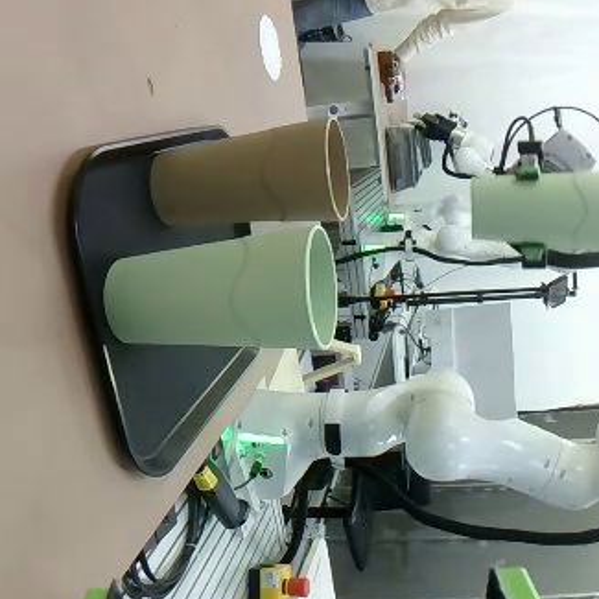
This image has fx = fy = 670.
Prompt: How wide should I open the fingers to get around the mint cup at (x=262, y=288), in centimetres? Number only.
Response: 7

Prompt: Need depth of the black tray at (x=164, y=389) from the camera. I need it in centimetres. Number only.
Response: 60

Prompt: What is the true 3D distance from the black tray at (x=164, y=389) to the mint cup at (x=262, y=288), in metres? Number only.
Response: 0.22

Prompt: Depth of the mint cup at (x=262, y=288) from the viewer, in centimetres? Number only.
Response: 42

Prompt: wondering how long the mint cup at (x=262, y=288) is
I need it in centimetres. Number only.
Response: 17

